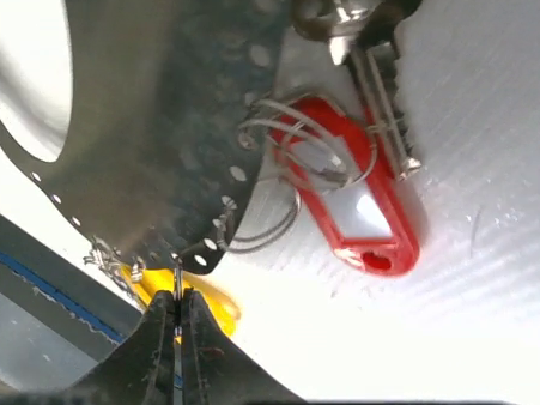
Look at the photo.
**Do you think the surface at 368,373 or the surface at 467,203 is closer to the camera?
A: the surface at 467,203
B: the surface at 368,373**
A

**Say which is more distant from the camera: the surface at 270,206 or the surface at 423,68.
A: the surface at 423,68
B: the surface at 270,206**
B

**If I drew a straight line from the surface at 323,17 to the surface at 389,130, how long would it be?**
1 inch

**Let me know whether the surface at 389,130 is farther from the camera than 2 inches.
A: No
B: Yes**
B

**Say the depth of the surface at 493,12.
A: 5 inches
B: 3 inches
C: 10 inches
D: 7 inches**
B

